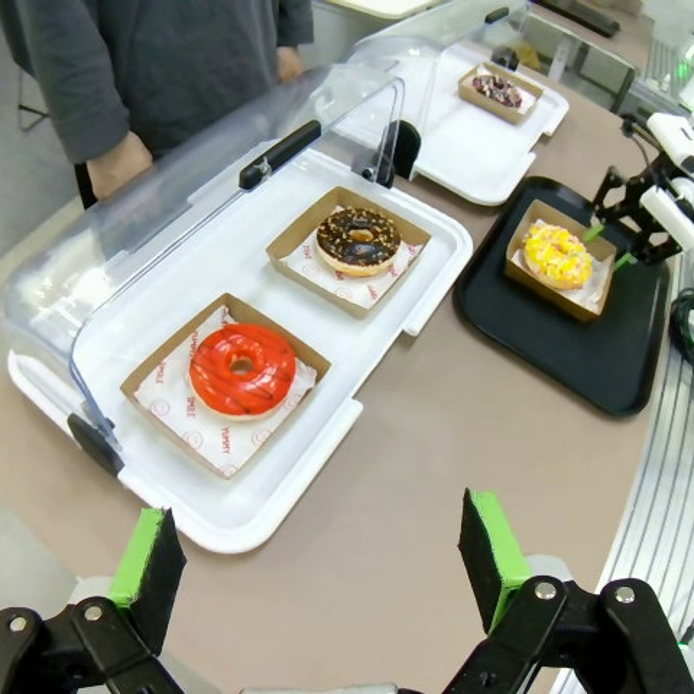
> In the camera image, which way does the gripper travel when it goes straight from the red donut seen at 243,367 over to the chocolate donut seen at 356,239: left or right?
right
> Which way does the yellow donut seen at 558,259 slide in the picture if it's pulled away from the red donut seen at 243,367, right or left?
right
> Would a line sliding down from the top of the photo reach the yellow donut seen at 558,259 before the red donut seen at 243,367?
yes
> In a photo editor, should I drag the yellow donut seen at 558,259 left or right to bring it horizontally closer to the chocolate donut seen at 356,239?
left
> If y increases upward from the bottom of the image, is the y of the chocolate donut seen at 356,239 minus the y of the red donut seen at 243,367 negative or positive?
positive
